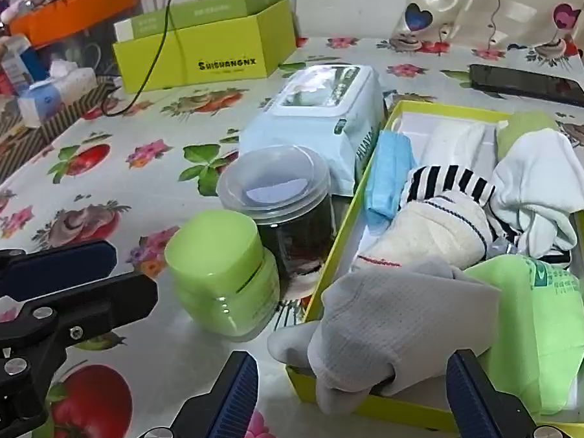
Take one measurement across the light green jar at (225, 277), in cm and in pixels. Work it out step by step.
Real span ≈ 7.4 cm
Endpoints: (193, 217), (255, 333)
Span in the image = √((255 - 193)² + (333 - 217)²) = 132 px
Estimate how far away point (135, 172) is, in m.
0.373
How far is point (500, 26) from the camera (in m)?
0.519
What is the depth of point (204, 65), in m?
0.519
